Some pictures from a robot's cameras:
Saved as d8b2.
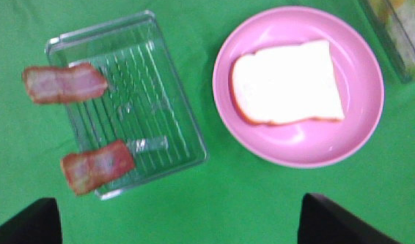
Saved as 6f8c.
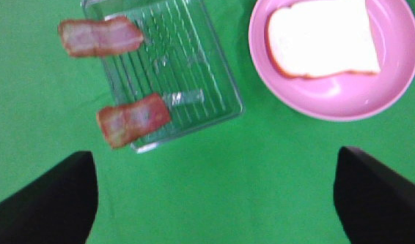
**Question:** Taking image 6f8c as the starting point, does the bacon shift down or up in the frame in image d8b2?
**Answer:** down

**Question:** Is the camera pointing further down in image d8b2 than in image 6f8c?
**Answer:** no

